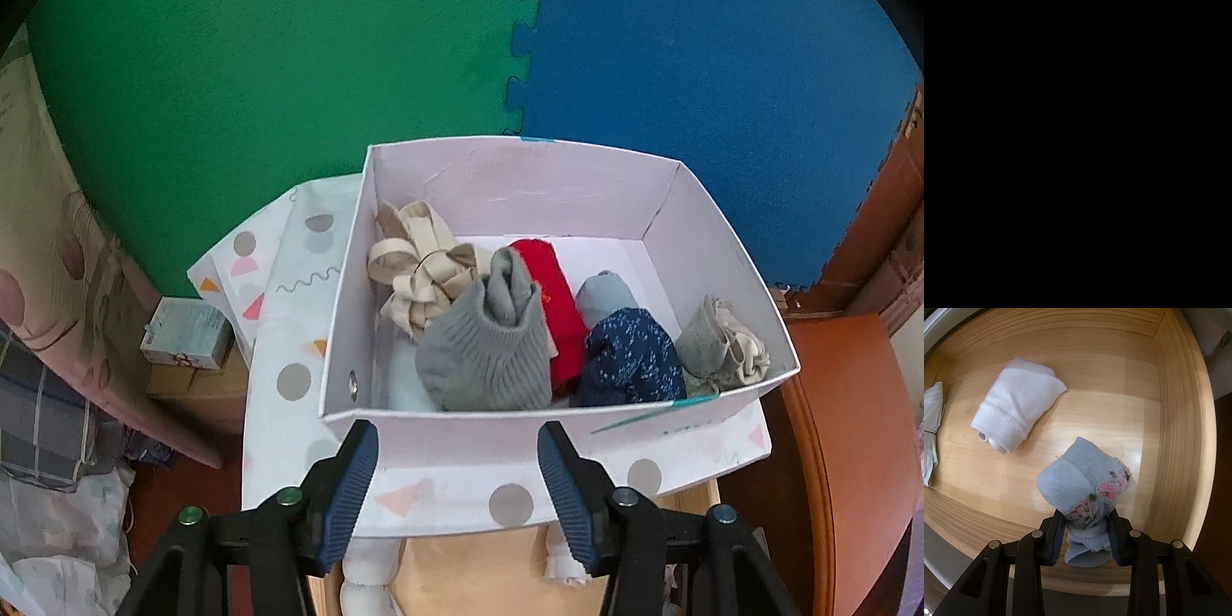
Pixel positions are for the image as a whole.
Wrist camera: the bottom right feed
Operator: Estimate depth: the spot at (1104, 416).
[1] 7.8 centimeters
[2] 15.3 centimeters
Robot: [2]
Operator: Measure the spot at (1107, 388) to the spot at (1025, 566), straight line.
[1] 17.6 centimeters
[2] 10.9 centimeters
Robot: [1]
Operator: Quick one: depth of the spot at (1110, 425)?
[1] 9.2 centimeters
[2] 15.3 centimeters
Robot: [2]
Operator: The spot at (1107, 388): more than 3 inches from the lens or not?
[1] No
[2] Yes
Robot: [2]
